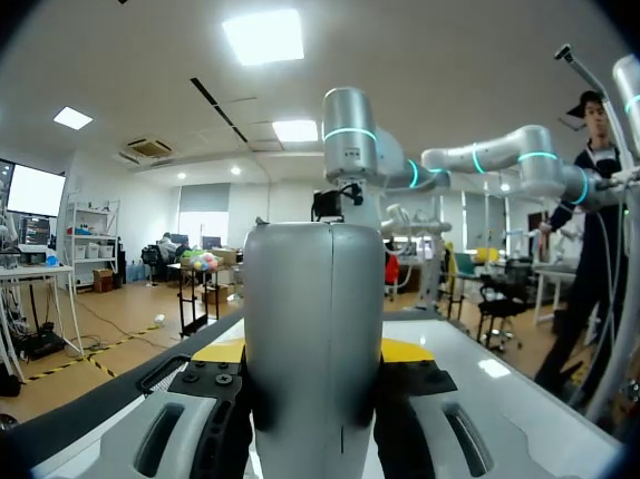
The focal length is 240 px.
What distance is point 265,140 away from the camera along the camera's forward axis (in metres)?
3.488

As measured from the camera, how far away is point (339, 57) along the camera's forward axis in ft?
5.369

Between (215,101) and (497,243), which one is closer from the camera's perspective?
(215,101)

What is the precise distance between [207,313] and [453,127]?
13.220ft

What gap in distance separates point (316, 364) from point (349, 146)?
361 mm

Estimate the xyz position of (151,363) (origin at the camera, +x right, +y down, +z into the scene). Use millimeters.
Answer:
(-297, 220, 294)

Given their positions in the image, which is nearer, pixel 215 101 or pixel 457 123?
pixel 215 101

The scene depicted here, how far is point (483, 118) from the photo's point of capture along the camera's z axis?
2.204 metres

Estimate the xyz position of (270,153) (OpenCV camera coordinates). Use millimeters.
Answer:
(-868, -1518, 3896)

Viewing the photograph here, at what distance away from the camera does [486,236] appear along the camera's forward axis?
3.954 metres

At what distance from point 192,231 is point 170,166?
162.8cm

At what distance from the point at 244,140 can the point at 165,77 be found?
191.1 centimetres

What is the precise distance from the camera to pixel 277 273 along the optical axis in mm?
72

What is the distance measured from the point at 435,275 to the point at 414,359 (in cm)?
231.2

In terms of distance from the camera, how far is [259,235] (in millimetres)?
76

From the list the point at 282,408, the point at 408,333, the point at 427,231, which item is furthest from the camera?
the point at 427,231

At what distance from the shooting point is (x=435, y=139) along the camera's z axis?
3.060 meters

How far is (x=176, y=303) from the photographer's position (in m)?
3.059

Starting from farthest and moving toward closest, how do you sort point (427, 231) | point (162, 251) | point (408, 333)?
point (162, 251), point (427, 231), point (408, 333)

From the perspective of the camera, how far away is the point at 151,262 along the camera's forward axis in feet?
12.861

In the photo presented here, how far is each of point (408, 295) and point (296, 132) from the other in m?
3.425

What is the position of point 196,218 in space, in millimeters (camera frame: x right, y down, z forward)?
(-2820, -472, 4887)

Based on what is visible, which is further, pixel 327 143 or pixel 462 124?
pixel 462 124
